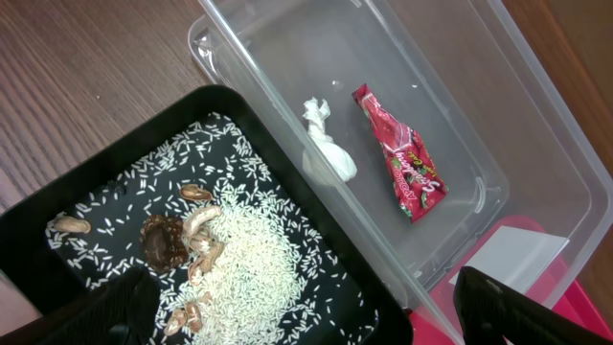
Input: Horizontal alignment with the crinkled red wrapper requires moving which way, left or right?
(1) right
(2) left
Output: 1
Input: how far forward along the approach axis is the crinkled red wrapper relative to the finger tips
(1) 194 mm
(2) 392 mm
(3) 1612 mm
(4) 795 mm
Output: 1
